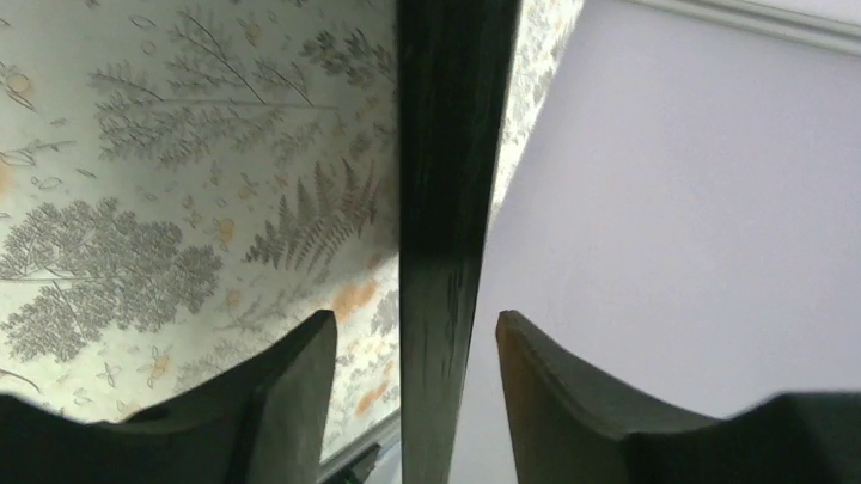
### Find the distance between the patterned cloth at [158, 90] and the camera. Report lengths in cm. Number only.
24.5

### I need to line up with the patterned cloth. How far sideways? Report lengths in cm.
left by 12.7

